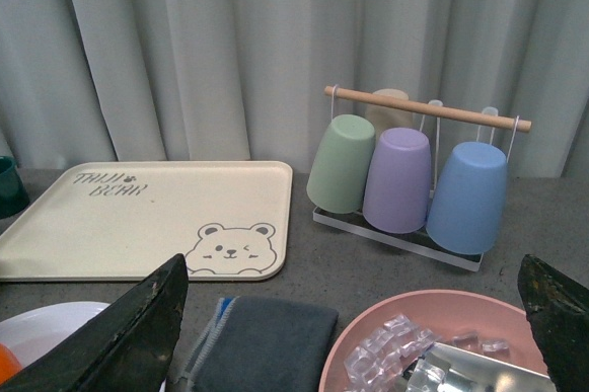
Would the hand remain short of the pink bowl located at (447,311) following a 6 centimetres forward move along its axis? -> Yep
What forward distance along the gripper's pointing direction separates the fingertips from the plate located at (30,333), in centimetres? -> Roughly 19.2 centimetres
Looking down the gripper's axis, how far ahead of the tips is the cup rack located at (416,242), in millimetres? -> Roughly 322 millimetres
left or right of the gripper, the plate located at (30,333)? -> Left
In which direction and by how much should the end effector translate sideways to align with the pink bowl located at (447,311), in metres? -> 0.105 metres to the right
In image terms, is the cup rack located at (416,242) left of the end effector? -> Nope
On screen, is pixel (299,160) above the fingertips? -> Yep
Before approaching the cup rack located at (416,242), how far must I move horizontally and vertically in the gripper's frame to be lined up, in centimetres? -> 12.2 centimetres to the right, 26.0 centimetres down
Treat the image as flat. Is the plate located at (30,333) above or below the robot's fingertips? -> Below
